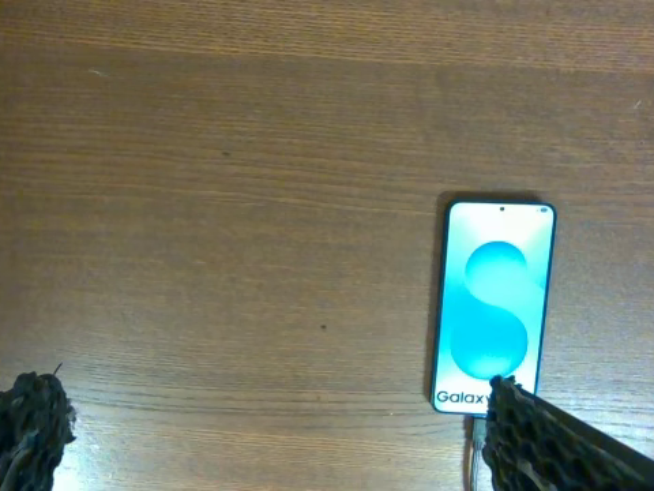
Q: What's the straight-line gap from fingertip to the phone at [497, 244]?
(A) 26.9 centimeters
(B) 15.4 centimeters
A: A
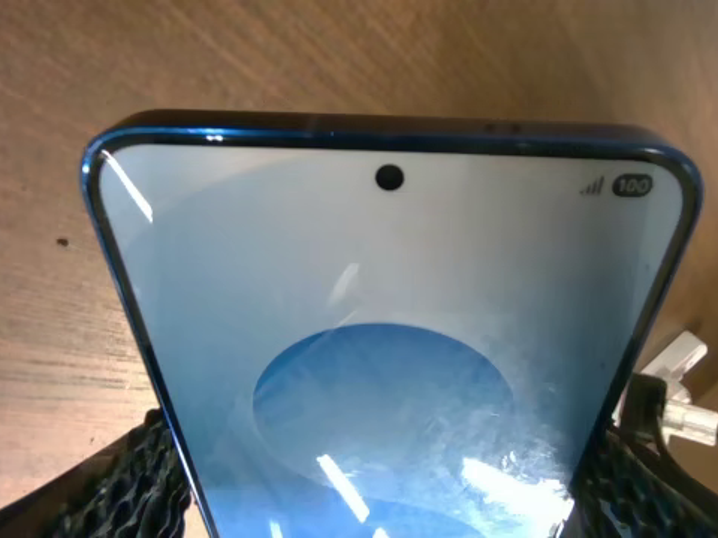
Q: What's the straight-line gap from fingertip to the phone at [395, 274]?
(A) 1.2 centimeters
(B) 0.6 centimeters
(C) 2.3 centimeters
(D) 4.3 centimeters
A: D
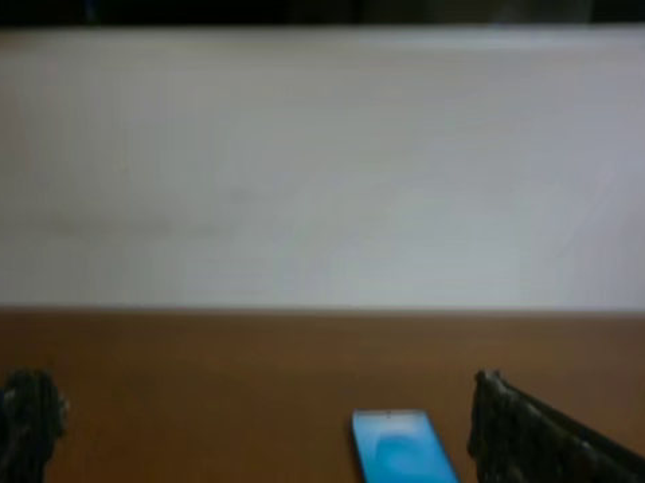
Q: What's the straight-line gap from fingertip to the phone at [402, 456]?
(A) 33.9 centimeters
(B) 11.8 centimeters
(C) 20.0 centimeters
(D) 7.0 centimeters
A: A
